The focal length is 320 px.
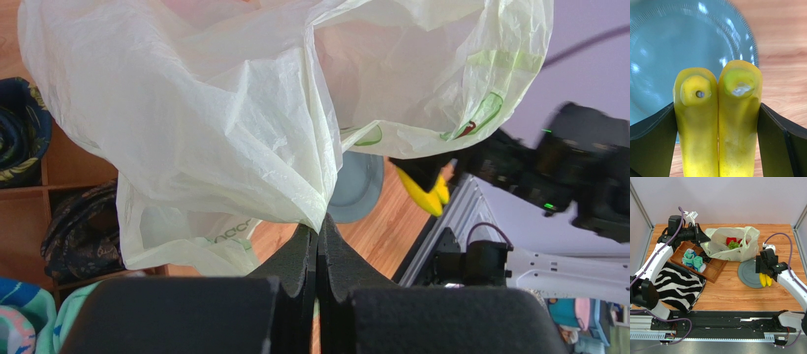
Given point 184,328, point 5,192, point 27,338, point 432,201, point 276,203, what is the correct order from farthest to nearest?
1. point 432,201
2. point 5,192
3. point 27,338
4. point 276,203
5. point 184,328

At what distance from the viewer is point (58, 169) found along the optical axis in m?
0.28

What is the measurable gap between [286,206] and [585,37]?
2.344ft

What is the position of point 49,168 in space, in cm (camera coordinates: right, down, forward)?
(-23.7, -0.9, 27.7)

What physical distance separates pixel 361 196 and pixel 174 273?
31.9 cm

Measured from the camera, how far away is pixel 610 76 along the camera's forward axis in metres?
0.58

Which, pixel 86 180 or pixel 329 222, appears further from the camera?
pixel 86 180

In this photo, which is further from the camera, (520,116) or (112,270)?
(520,116)

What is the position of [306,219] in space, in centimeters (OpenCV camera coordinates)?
(-0.5, 1.5, 11.9)

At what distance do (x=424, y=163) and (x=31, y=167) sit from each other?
1.303 feet

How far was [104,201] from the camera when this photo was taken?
10.90 inches

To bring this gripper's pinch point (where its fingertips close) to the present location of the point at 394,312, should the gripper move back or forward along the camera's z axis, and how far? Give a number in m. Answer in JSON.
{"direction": "back", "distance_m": 0.117}

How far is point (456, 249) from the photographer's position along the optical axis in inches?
28.39

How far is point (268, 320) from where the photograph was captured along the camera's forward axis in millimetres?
32

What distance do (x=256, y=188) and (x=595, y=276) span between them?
1.925 feet

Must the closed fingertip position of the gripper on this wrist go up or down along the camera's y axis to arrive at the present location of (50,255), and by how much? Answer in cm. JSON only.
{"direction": "down", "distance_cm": 3.9}

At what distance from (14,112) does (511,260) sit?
0.68 metres

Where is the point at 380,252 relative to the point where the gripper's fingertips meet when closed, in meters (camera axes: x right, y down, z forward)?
(0.111, 0.111, 0.429)

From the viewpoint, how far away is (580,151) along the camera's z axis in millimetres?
286

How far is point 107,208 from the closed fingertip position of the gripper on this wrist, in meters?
0.23

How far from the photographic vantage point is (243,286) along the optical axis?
0.111 feet

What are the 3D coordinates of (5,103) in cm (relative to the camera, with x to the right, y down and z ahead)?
(-25.4, -6.2, 25.6)

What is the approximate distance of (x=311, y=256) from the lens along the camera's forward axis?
9.6 cm

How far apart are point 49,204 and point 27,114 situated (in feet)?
0.25

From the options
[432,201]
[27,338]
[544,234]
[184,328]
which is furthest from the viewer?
[544,234]

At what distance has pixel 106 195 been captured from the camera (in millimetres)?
277
